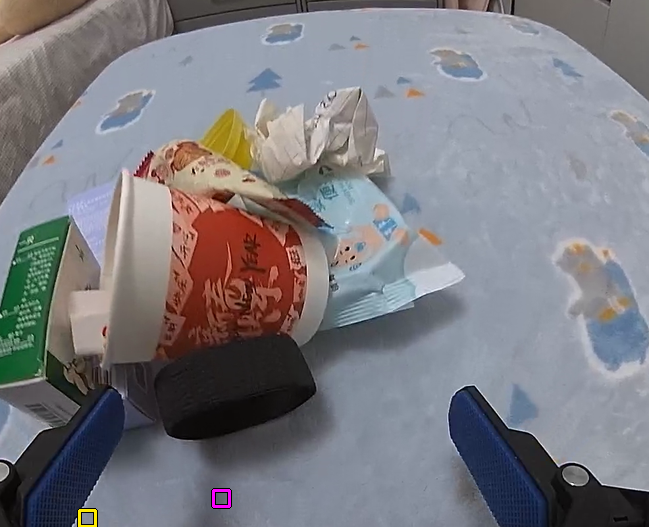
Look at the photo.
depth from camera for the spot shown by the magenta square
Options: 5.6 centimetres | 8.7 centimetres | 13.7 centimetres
13.7 centimetres
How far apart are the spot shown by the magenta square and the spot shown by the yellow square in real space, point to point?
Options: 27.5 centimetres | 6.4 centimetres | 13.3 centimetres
6.4 centimetres
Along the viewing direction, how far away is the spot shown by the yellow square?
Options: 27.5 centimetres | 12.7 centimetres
12.7 centimetres
